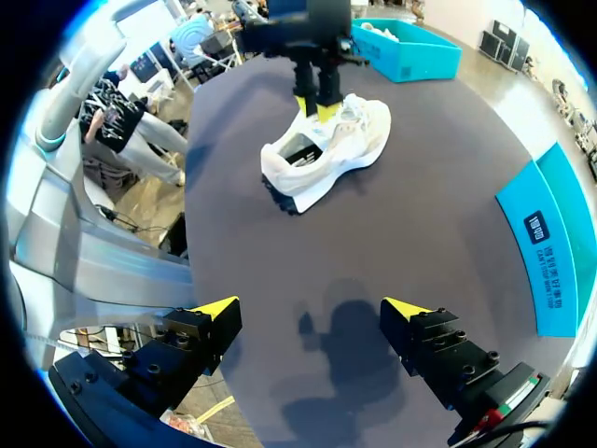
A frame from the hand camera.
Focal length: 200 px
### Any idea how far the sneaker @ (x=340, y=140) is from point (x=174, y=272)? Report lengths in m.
0.703 meters.

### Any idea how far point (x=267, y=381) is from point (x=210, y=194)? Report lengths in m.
0.393 meters.

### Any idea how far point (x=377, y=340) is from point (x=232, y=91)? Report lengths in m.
0.817 meters.

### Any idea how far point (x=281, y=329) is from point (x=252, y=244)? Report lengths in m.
0.155 meters.

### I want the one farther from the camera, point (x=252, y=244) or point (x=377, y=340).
Point (x=252, y=244).

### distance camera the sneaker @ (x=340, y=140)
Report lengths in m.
0.268 meters.

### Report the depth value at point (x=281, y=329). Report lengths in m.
0.282 meters.

